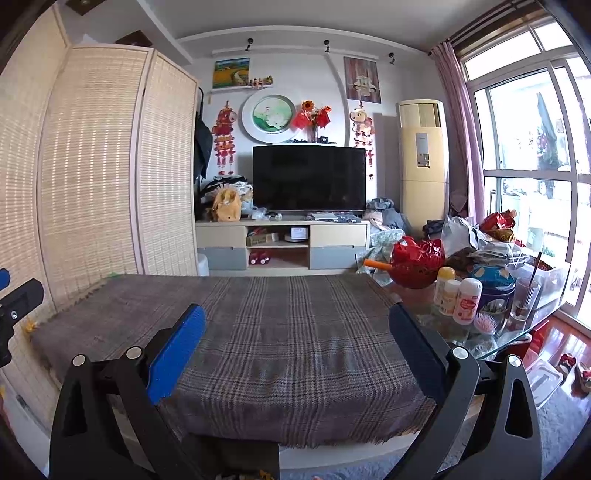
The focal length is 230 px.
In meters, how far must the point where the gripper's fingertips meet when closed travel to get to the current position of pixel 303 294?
0.524

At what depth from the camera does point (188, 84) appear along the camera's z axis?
3.322 ft

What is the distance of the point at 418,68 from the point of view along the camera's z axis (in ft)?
6.006

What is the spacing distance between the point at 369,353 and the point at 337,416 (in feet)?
0.445

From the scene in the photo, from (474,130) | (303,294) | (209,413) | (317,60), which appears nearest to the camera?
(209,413)

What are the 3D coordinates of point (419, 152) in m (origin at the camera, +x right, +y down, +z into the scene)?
(1.129, -0.825, 1.736)

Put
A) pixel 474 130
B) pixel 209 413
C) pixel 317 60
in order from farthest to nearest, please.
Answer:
pixel 317 60, pixel 474 130, pixel 209 413

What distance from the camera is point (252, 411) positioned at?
259mm

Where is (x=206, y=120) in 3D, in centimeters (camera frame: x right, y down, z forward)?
(-94.6, -129.7, 202.1)

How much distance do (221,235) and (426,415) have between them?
5.663ft

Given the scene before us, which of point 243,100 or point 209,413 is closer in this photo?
point 209,413

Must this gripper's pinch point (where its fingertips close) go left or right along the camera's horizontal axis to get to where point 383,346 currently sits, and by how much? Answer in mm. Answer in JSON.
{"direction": "right", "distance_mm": 168}

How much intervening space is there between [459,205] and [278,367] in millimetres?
2157

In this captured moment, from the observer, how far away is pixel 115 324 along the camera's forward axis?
0.397 m

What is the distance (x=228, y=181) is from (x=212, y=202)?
9.76 inches

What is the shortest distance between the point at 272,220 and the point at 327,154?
2.833 ft

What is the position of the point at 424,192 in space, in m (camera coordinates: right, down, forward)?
(1.160, -0.449, 1.780)

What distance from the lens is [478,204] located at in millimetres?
1447

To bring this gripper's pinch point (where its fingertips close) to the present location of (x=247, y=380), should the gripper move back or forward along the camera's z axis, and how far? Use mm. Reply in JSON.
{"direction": "forward", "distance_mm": 177}

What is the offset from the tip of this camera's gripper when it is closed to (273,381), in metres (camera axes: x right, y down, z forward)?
(-0.036, 0.180, 0.177)

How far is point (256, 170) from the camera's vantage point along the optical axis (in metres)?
2.019

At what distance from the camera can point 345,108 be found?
2047 millimetres

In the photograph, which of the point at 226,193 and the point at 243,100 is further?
the point at 243,100

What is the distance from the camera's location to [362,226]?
1.759m

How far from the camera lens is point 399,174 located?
79.11 inches

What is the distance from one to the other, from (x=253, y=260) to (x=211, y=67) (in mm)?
2191

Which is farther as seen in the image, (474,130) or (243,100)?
(243,100)
